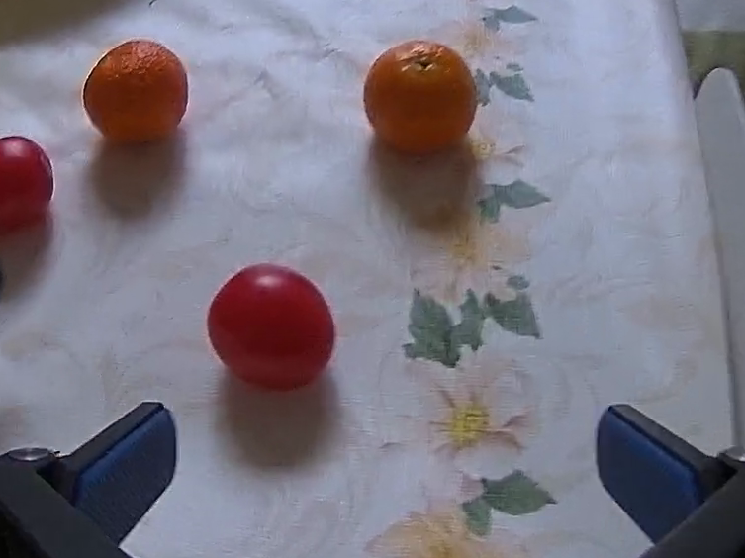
Any idea how wide the tomato near column 269, row 320 is in mm?

Best guess: 32 millimeters.

Find which of the tomato near column 269, row 320 and the flowery cloth near column 516, row 284 lies farther from the camera.

It's the flowery cloth.

